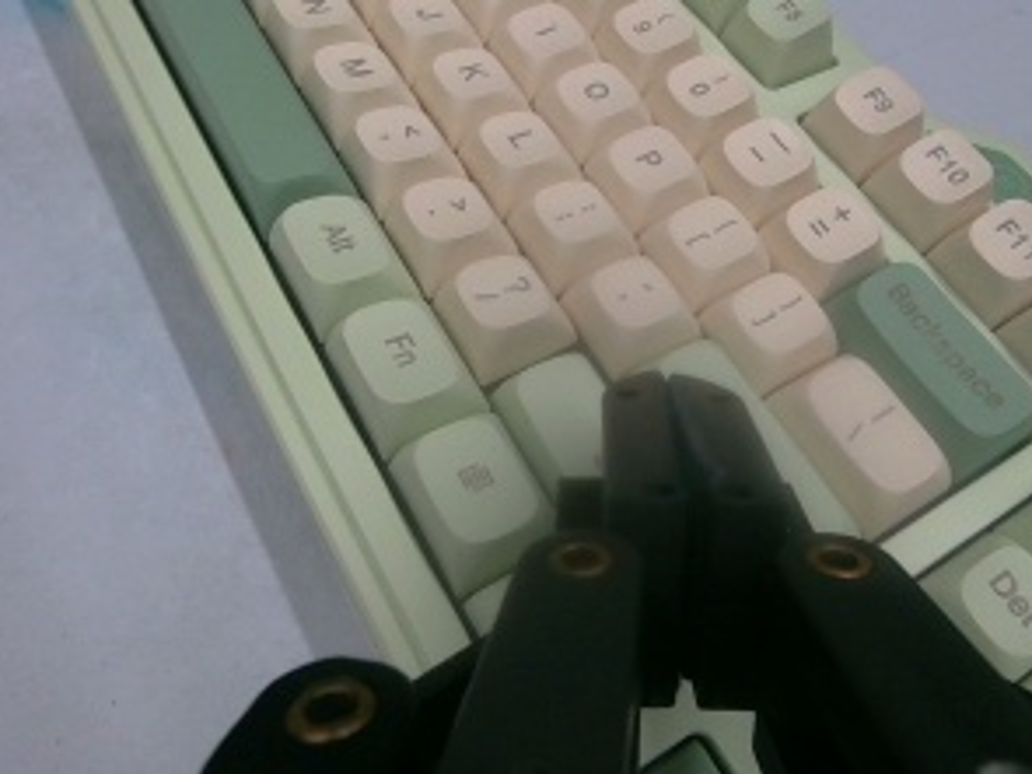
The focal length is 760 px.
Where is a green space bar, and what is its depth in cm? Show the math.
Position in the image: (264, 131)
Edges: (199, 123), (286, 77)
Size in pixels = sqrt((286 - 199)^2 + (123 - 77)^2) = 98 px
Real size: about 1.7 cm
Distance = focal length * real size / size in pixels = 760 * 1.7 / 98 = 13.2 cm
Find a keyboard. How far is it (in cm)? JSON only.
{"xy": [519, 201], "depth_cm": 13.2}
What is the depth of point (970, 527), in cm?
11.6
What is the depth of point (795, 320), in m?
0.124
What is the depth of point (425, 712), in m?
0.062
